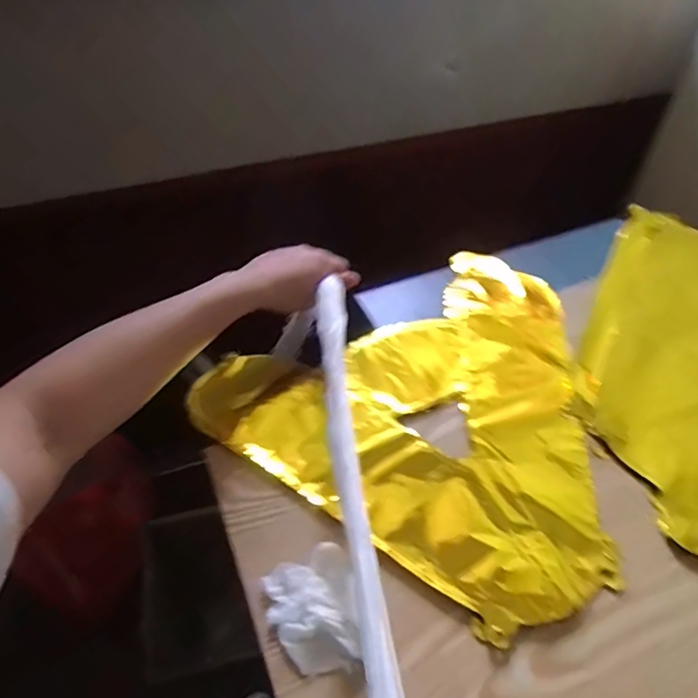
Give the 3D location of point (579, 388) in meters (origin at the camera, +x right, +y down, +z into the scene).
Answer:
(0.220, 0.038, 0.503)

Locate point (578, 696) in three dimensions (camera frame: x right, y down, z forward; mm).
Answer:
(150, 228, 345)

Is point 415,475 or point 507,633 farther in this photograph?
point 415,475

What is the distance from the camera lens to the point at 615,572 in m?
0.392

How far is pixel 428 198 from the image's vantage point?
112.3cm

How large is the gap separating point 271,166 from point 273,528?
0.682 meters

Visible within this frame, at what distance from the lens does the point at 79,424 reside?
369 mm

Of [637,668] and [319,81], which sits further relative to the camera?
[319,81]

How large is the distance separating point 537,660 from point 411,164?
0.914 m

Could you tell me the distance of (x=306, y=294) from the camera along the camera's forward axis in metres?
0.501

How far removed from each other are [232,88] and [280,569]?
2.693 ft

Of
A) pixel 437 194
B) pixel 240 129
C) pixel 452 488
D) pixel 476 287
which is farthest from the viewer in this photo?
pixel 437 194

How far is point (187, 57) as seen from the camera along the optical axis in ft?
2.621

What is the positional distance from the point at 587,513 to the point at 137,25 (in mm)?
759

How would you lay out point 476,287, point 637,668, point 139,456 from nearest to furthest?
point 637,668 < point 476,287 < point 139,456

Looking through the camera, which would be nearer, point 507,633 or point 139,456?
point 507,633

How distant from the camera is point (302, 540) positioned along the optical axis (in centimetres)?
41.2

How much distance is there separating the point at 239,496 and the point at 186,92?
0.692 meters

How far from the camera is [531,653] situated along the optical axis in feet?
1.188

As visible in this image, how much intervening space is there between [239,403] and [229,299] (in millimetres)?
107

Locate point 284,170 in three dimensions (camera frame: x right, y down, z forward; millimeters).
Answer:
(-114, -318, 937)

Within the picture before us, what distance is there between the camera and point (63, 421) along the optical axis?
36.0 cm

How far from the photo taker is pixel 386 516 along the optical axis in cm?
41.9
